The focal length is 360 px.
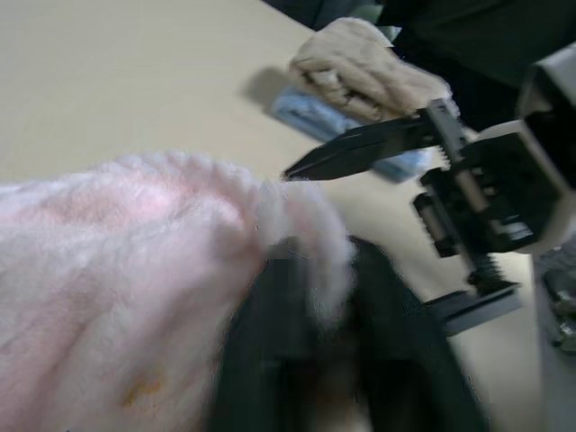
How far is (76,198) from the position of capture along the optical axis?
117 mm

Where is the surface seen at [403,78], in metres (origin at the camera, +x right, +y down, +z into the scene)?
(0.121, -0.145, 0.370)

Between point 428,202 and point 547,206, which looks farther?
point 428,202

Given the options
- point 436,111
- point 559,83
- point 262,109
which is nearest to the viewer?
point 559,83

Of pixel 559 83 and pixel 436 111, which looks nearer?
pixel 559 83

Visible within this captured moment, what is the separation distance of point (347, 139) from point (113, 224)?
0.358 feet

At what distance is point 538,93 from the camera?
0.122 meters

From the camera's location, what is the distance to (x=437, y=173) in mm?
186

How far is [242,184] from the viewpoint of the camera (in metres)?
0.128

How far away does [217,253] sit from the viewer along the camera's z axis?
10.4 cm

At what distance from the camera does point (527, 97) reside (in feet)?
0.429

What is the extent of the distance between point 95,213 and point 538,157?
0.547ft

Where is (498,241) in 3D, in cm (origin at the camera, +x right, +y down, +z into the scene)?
(8.9, 1.0, 14.9)

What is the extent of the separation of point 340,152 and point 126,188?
0.094m

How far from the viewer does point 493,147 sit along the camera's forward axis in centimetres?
15.1

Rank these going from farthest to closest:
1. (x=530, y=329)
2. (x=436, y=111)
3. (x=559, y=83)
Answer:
(x=530, y=329) → (x=436, y=111) → (x=559, y=83)

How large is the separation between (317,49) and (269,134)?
0.103 m

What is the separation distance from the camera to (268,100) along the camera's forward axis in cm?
37.8

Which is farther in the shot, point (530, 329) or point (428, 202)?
point (530, 329)

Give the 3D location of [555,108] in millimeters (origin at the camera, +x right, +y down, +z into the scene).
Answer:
(90, -37, 118)

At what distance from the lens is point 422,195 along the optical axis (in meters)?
0.192

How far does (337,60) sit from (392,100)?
0.065 meters

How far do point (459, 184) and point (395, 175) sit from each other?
0.201 metres
